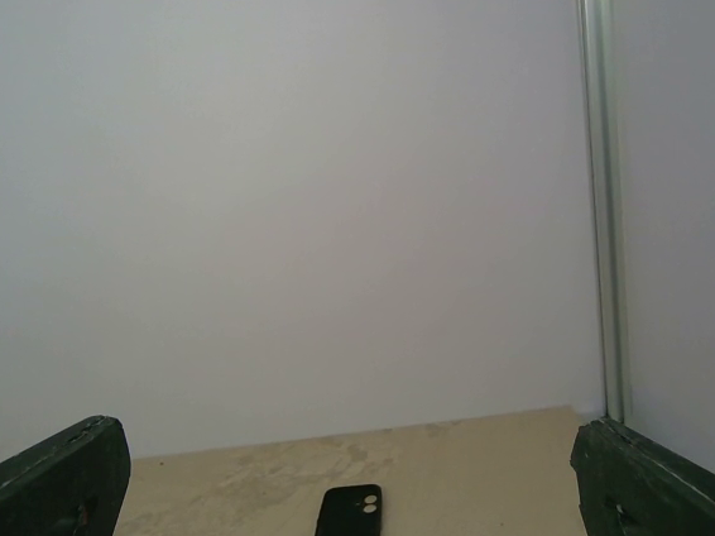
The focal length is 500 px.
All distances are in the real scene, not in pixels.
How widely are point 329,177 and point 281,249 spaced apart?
126mm

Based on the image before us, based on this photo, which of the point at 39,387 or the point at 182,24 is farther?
the point at 39,387

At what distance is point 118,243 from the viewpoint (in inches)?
28.74

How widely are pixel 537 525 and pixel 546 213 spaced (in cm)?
39.6

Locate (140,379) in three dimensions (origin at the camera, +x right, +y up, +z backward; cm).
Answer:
(-34.9, -18.0, -78.4)

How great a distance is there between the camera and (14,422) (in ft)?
2.673

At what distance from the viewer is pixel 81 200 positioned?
28.22 inches

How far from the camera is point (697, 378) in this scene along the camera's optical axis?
1.755ft

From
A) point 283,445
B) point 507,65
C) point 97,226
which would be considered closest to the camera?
point 507,65

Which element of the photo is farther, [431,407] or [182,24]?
[431,407]

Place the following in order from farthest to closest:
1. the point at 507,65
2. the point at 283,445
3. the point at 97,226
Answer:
the point at 283,445 → the point at 97,226 → the point at 507,65

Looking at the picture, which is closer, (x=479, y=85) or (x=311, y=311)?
(x=479, y=85)

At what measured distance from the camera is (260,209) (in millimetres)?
709

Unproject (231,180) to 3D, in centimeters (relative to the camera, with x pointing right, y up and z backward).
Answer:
(-17.9, 12.4, -70.0)

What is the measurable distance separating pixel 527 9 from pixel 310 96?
299 millimetres

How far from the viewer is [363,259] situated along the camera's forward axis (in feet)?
2.364

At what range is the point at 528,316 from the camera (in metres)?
0.731

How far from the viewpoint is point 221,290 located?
74.1 centimetres

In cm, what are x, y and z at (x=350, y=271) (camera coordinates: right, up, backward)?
(-1.1, -0.5, -72.5)

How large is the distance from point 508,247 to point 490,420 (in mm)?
267

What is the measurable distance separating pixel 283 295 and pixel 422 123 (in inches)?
12.41

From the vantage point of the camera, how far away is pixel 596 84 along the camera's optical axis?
632mm

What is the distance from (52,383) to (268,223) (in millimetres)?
459
